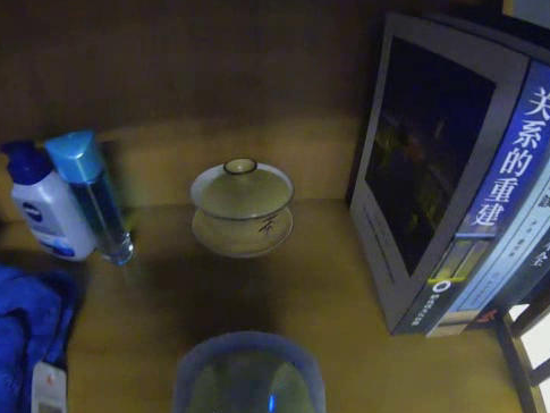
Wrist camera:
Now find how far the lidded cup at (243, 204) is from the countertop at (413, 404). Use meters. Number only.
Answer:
0.220
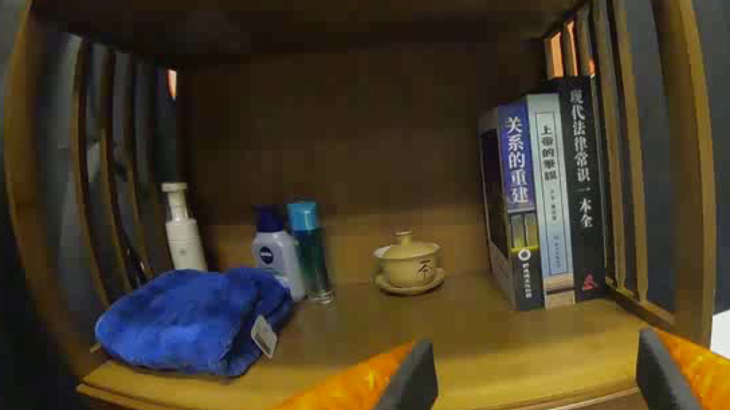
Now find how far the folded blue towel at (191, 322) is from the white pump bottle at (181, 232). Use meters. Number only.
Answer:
0.213
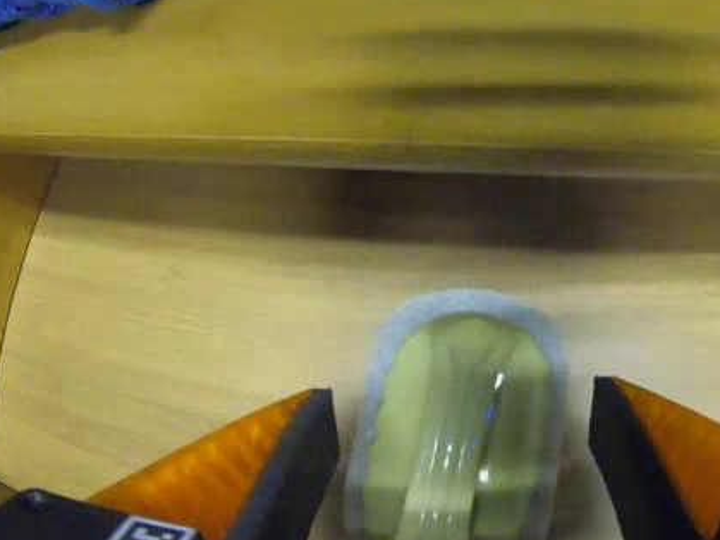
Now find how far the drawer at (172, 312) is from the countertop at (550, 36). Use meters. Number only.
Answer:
0.215
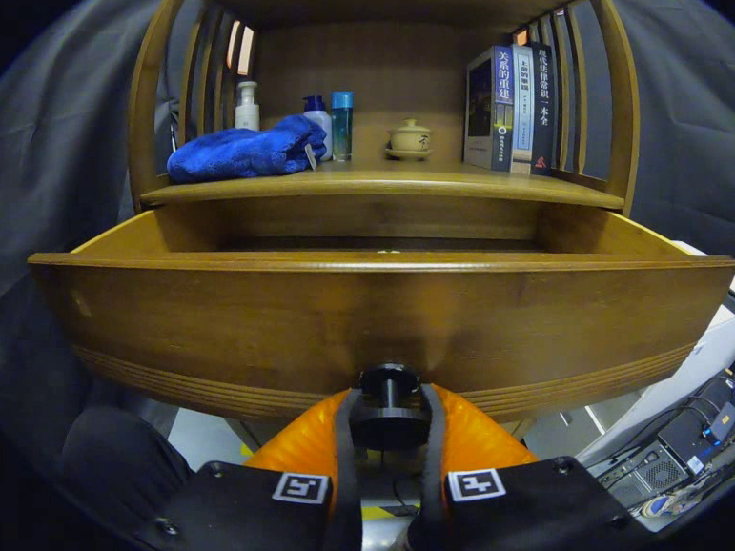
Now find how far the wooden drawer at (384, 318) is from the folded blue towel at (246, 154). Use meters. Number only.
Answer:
0.276
